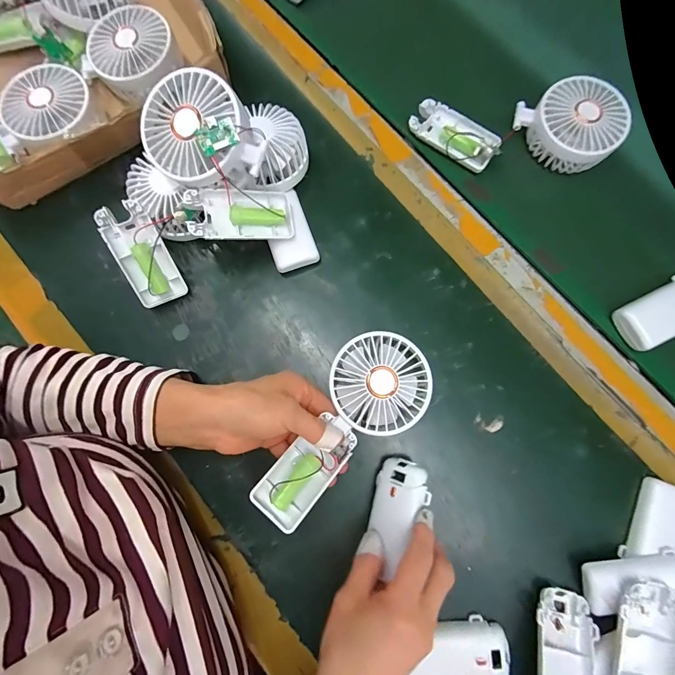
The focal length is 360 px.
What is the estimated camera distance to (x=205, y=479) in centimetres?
33.3

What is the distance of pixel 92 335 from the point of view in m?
0.358

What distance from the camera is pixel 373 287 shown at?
361 mm

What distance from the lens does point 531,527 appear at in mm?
326

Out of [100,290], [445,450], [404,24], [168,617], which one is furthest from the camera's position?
[404,24]

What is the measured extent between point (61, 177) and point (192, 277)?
17.2cm

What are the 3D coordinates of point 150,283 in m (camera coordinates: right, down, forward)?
(-0.180, -0.052, 0.345)

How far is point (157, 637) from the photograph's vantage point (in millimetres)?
202

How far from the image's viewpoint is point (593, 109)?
0.351 meters

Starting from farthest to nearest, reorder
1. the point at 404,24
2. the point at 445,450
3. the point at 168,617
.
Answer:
the point at 404,24 → the point at 445,450 → the point at 168,617

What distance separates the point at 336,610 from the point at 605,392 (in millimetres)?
302

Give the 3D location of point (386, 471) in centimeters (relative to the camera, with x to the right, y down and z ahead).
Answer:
(4.4, 11.8, 31.4)

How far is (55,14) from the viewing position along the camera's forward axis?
1.216 ft

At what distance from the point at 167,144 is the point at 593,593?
1.713ft

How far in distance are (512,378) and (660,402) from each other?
0.144 metres

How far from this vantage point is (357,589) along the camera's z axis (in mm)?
258

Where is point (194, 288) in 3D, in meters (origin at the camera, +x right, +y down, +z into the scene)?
(-0.146, -0.049, 0.363)

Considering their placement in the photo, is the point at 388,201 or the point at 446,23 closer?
the point at 388,201

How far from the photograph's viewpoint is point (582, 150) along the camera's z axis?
352 mm

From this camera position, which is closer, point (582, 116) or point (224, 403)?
point (224, 403)

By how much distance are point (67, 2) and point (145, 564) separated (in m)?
0.545

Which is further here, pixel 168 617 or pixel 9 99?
pixel 9 99

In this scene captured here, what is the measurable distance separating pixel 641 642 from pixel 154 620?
40.0 cm
